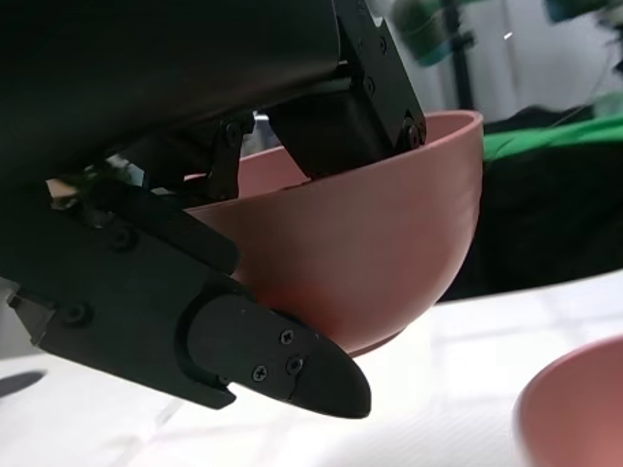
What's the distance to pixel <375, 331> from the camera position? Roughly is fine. around 13 cm
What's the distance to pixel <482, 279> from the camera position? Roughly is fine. around 85 cm
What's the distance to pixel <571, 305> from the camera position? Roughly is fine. around 40 cm
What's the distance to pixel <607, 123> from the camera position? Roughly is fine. around 81 cm
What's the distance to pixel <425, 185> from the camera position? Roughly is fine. around 13 cm
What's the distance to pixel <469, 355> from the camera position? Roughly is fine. around 35 cm
